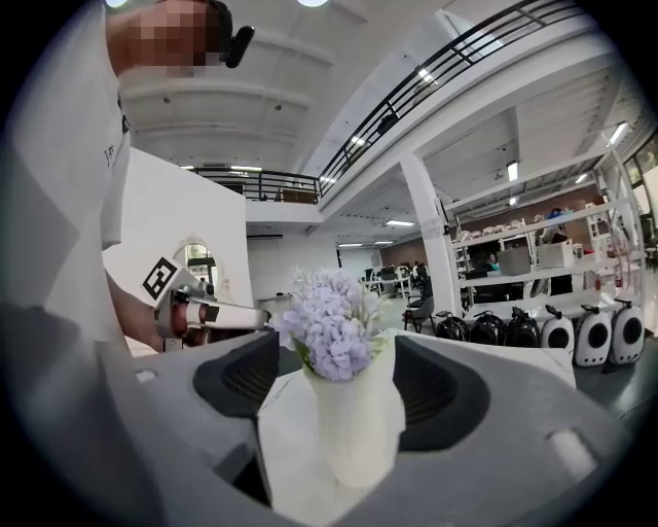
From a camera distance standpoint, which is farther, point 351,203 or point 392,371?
point 351,203

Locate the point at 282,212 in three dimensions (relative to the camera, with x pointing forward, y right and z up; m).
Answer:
(3.308, -1.132, 1.064)

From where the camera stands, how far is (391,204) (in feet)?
11.913

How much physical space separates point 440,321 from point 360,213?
323.8 cm

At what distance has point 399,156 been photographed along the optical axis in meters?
1.718

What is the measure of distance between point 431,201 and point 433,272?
0.788m

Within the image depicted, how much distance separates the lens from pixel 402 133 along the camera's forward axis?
5.072ft

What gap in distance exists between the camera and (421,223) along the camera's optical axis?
1.628 meters

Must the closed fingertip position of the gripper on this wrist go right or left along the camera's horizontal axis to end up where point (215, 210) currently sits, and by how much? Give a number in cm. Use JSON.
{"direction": "left", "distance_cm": 117.3}

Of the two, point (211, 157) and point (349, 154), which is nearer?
point (349, 154)

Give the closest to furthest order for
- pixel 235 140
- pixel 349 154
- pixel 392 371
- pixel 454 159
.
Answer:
pixel 392 371 → pixel 454 159 → pixel 349 154 → pixel 235 140

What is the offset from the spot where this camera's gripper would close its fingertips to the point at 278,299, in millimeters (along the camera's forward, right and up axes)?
(3832, -1446, -974)

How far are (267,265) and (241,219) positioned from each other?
9.471 feet

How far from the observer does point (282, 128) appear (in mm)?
4307

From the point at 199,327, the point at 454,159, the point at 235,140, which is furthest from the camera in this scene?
the point at 235,140

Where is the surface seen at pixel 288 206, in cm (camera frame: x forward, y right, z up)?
(340.5, -102.4, 123.8)

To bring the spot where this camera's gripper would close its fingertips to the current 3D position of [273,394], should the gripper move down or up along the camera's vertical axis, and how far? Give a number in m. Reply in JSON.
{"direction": "down", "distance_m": 0.339}

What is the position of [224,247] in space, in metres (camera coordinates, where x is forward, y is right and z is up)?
(1.325, -1.043, 0.122)

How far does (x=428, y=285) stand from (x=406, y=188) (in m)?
2.049

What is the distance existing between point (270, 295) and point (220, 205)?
123.01 inches

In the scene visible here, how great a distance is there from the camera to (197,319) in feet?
0.475

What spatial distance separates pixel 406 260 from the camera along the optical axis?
5452 millimetres

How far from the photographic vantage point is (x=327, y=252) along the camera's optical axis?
198.64 inches

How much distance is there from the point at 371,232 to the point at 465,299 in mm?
3483

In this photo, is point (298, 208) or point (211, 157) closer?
point (298, 208)

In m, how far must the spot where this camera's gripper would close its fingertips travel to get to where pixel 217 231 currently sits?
1.670

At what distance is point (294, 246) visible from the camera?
4608 mm
